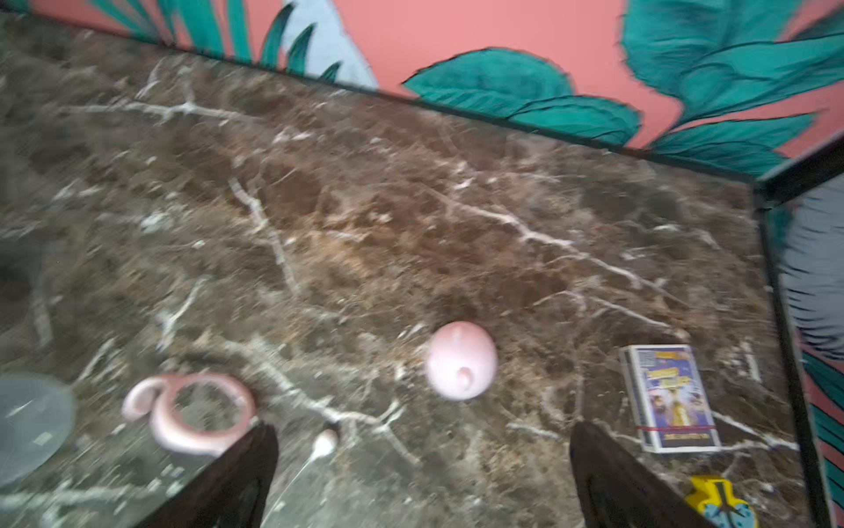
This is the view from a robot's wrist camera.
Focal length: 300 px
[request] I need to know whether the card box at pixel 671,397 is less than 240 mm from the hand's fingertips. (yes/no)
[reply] No.
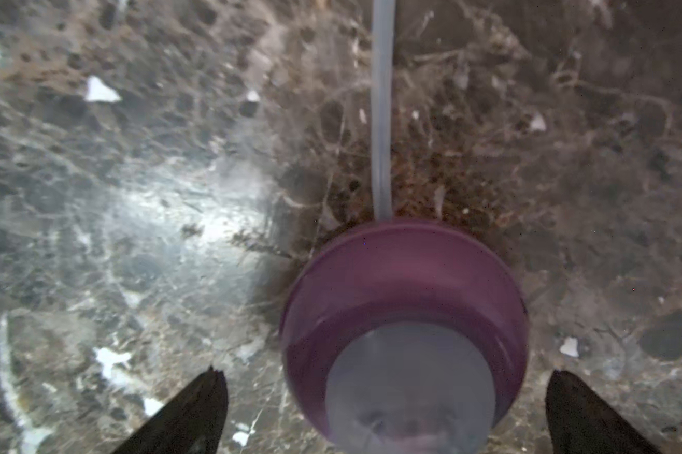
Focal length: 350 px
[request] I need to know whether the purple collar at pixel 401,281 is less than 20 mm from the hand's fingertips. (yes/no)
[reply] No.
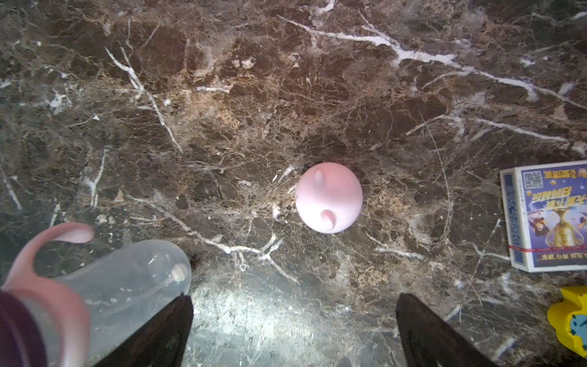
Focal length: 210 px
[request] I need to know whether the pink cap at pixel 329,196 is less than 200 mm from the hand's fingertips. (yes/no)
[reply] Yes.
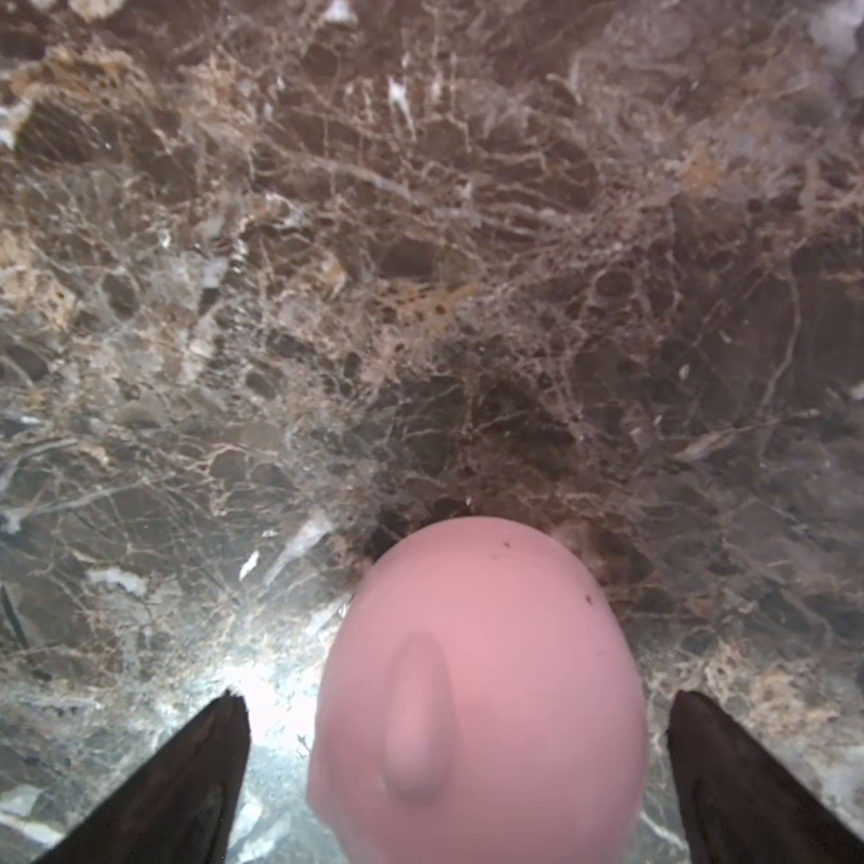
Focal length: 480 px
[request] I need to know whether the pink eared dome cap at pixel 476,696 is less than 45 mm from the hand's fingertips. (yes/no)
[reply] Yes.
